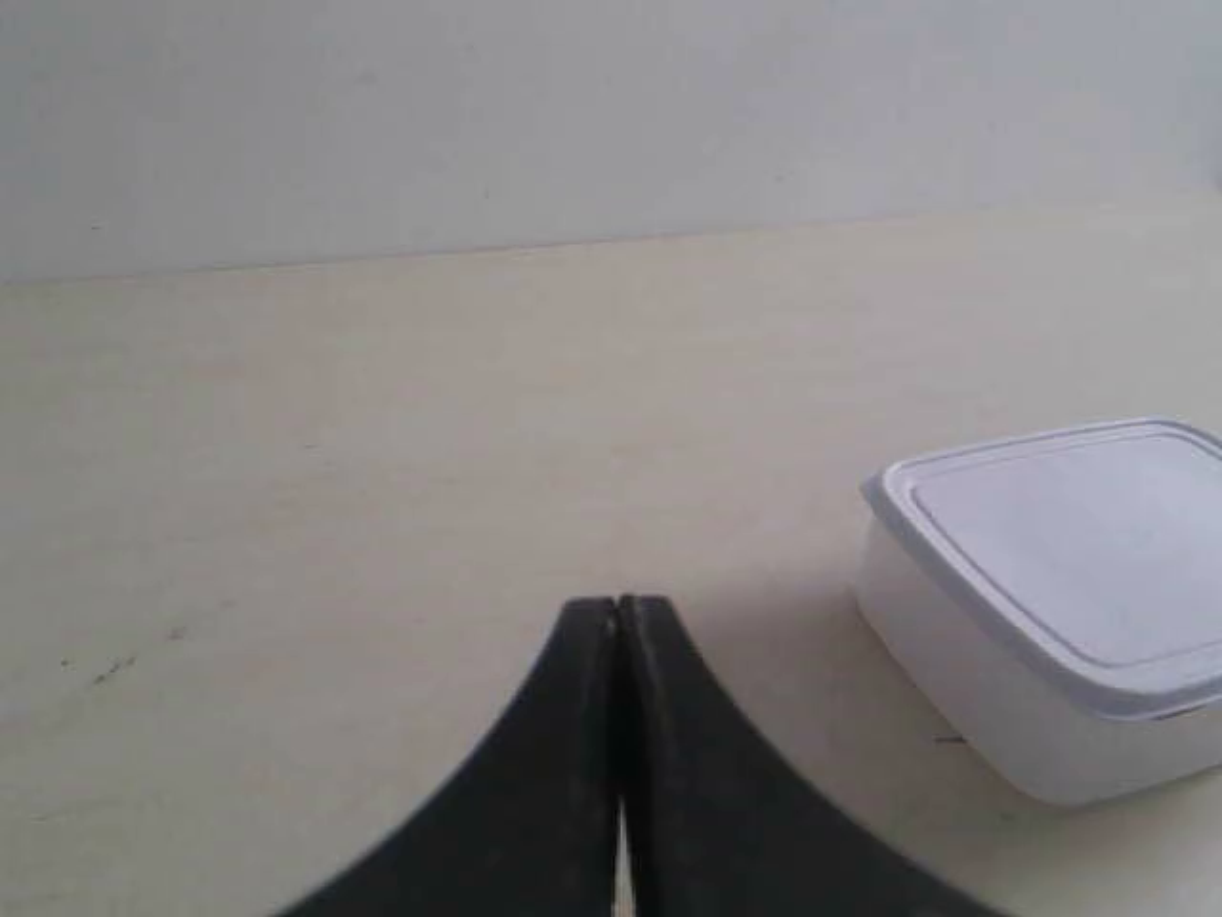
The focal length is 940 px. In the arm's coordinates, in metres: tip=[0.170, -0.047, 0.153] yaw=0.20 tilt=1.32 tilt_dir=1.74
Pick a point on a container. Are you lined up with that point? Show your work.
Container: at (1070, 591)
Where the gripper would land if lowered straight down: below the image
Error right in the image ≈ 0.175 m
Error up in the image ≈ 0.156 m
Image right, in the arm's axes = (cos(yaw), sin(yaw)) = (cos(0.20), sin(0.20)) = (0.980, 0.199)
Image up, in the arm's axes = (-sin(yaw), cos(yaw)) = (-0.199, 0.980)
Move = error right · image right + error up · image up = 0.175 · (0.980, 0.199) + 0.156 · (-0.199, 0.980) = (0.140, 0.188) m
New position = tip + move = (0.170, -0.047) + (0.140, 0.188) = (0.310, 0.141) m
Distance to move = √(0.140² + 0.188²) = 0.234 m
Lined up (within 0.02 m)? 0.234 ≥ 0.02, so no
